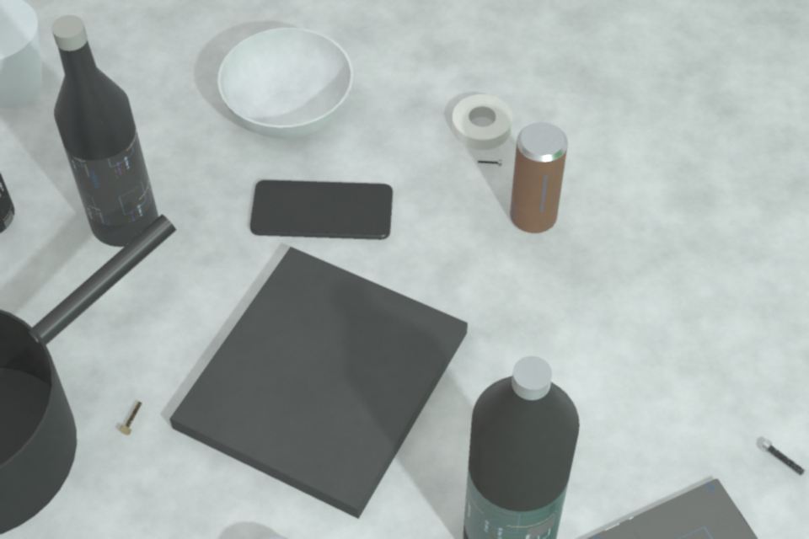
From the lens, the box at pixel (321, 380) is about 1.4 m away.
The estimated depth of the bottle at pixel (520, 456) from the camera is 1.1 m.
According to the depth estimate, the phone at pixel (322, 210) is 1.5 m from the camera.
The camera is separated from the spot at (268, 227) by 1.5 m.
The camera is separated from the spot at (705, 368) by 1.4 m.
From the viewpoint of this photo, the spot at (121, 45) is 1.7 m away.
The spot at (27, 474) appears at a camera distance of 1.2 m.
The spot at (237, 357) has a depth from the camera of 1.4 m.
